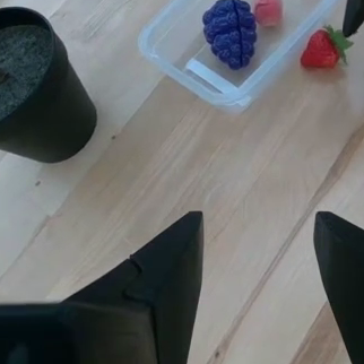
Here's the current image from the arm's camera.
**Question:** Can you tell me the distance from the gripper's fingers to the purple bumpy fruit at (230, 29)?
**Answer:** 25.1 cm

